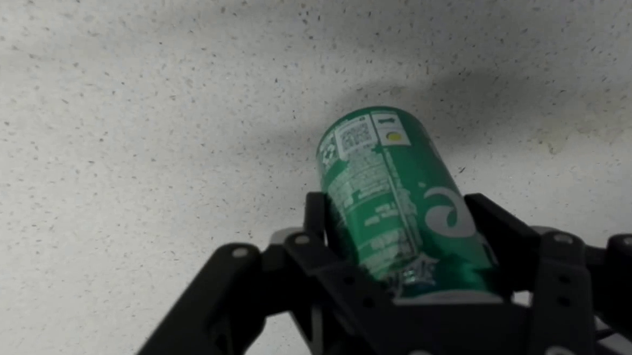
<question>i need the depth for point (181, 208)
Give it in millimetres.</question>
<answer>~301 mm</answer>
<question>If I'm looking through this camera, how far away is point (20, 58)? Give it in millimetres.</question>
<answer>~220 mm</answer>
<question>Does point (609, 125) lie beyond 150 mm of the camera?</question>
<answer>Yep</answer>
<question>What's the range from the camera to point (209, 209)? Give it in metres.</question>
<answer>~0.306 m</answer>
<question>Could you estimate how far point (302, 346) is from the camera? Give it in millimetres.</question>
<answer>~449 mm</answer>
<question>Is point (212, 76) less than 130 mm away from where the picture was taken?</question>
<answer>Nope</answer>
